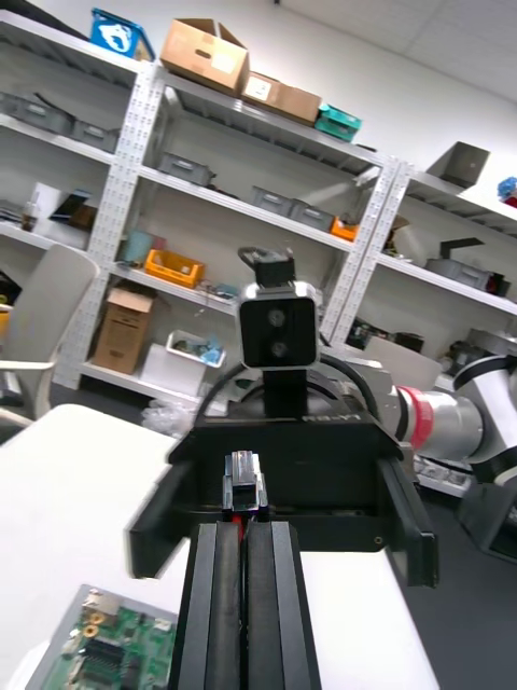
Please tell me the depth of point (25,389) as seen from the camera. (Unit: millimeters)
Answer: 1289
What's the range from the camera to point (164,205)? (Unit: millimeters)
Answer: 2680
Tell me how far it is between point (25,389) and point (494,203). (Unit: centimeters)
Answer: 257.1
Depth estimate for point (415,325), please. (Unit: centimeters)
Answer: 291.7
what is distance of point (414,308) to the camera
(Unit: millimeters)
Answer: 2892
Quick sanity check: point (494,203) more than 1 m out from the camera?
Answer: Yes
